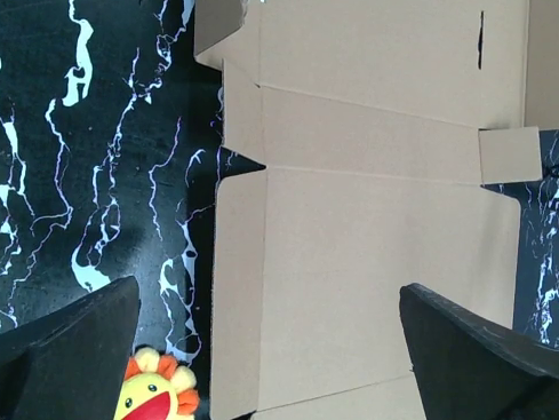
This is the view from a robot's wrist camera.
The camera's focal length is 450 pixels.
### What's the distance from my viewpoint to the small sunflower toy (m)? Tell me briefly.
Depth: 0.265 m.

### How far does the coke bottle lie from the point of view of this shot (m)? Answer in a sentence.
This photo doesn't show any coke bottle.

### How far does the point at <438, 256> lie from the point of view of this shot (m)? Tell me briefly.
About 0.430 m.

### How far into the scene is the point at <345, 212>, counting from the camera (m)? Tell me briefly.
Depth: 0.369 m.

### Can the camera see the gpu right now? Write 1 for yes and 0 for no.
0

